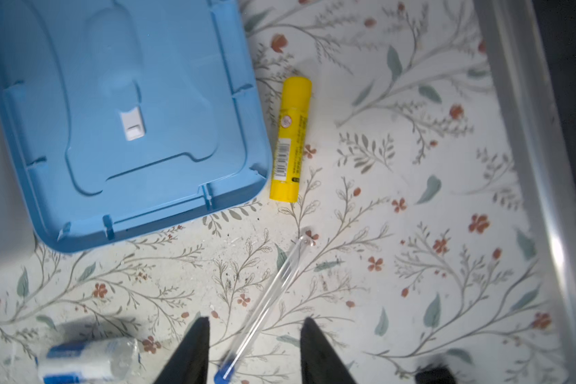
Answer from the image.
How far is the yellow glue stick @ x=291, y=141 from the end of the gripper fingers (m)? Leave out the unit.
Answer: 0.138
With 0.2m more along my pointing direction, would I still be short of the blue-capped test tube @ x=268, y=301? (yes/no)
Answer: no
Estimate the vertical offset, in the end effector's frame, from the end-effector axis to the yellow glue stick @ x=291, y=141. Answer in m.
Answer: up by 0.042
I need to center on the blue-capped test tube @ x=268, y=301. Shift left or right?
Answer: right
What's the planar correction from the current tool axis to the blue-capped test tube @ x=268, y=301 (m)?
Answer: right by 0.015 and down by 0.097
